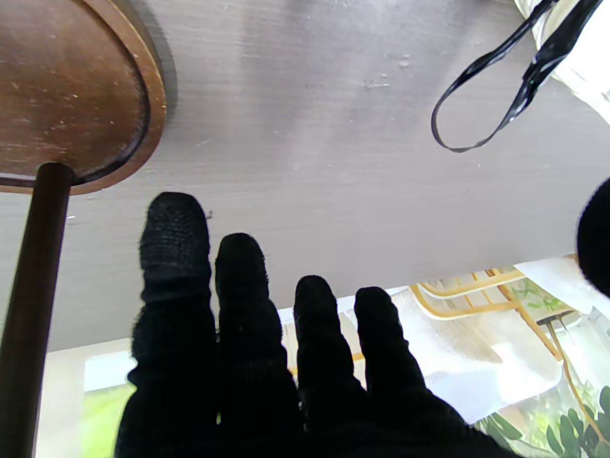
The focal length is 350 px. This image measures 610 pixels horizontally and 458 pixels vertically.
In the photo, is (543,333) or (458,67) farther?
(543,333)

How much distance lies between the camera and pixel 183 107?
0.186m

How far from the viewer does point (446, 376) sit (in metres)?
0.550

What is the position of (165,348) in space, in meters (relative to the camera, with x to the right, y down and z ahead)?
(-0.035, 0.030, 0.090)

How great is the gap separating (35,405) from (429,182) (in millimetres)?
290

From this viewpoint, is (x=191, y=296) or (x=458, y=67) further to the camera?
(x=458, y=67)

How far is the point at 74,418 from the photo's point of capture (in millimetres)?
403

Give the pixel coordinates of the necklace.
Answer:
(482,95)

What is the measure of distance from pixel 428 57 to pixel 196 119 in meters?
0.137

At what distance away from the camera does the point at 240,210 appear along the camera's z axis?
0.883ft

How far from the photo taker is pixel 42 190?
0.568ft

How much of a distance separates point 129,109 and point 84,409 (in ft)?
1.296

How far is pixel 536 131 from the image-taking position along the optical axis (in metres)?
0.281

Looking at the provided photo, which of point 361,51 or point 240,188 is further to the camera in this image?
point 240,188

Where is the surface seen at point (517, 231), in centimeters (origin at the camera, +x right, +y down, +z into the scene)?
(28.6, 0.3, 45.3)

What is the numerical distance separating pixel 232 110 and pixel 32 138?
0.095 m

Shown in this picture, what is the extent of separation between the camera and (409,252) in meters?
0.417

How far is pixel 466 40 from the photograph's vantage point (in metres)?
0.193
